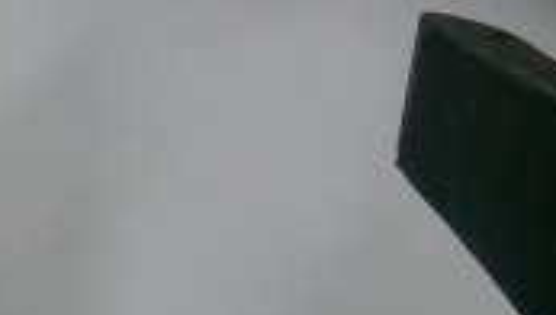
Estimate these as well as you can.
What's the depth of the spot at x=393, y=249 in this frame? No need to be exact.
8 inches
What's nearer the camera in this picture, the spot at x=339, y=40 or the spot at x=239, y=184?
the spot at x=239, y=184
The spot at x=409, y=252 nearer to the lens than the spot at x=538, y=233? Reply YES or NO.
NO
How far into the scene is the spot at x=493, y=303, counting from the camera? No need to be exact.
9 inches
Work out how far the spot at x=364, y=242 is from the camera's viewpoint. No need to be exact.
8 inches
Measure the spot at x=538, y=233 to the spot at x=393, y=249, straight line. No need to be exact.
5 inches
